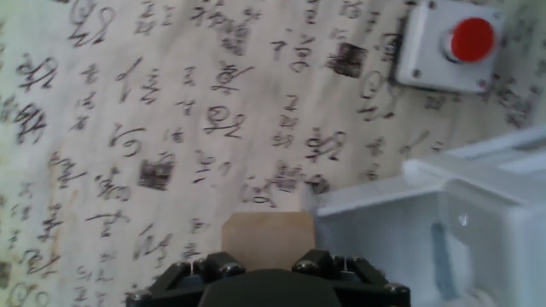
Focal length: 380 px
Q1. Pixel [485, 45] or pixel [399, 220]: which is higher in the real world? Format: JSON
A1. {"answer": "pixel [485, 45]"}

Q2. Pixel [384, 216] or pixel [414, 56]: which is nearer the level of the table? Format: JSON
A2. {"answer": "pixel [384, 216]"}

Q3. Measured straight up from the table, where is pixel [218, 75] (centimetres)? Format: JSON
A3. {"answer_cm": 0.0}

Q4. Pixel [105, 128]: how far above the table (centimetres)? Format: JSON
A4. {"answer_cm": 0.0}

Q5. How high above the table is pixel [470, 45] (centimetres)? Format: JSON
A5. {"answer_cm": 6.1}

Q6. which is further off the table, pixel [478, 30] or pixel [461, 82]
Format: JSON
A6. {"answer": "pixel [478, 30]"}

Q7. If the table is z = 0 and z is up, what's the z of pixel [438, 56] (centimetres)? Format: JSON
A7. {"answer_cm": 4.5}

